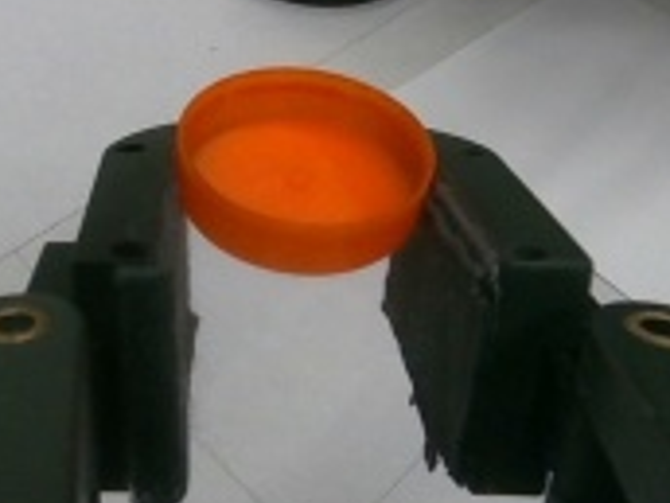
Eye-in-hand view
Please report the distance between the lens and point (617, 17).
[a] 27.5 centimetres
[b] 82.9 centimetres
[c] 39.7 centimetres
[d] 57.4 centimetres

a

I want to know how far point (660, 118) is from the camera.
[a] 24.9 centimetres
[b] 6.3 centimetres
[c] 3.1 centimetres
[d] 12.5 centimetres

a

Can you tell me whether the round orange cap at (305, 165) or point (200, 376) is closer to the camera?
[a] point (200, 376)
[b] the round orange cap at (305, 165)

b

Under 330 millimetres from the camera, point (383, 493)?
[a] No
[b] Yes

b

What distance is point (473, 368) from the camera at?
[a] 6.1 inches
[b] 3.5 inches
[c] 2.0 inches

b

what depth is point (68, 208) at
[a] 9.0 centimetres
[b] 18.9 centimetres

b

